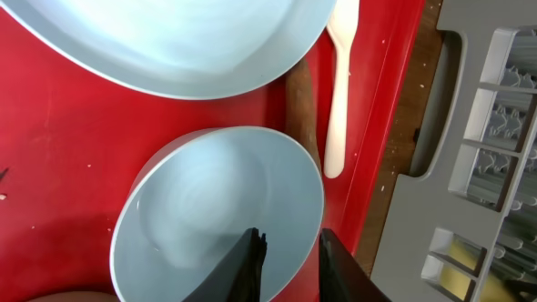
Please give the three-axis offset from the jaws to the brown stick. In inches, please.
Right: 0.3 inches / up: 0.0 inches / forward: 4.7 inches
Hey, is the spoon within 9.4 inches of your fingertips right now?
Yep
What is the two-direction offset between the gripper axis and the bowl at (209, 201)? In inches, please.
Left: 2.1 inches / down: 2.0 inches
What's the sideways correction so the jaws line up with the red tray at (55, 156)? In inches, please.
Left: 4.6 inches
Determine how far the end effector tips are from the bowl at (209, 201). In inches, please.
4.5 inches
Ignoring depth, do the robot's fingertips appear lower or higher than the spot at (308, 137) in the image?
Lower
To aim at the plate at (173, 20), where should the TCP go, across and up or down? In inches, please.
Left: 2.5 inches / up: 2.4 inches
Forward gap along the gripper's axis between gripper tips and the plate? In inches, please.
3.8 inches
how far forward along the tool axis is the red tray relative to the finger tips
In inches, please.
2.1 inches
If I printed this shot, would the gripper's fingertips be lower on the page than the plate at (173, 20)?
Yep
